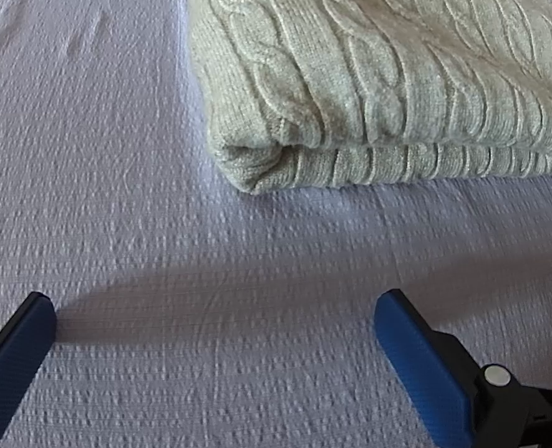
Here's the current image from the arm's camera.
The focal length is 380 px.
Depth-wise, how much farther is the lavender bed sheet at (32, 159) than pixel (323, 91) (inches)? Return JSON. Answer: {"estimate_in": 1.1}
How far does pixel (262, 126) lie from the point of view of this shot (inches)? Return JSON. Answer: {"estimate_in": 4.0}
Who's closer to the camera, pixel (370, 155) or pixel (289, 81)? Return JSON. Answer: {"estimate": "pixel (289, 81)"}
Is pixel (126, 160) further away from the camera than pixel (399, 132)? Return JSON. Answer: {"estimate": true}
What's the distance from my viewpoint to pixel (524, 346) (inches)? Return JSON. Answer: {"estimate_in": 5.0}
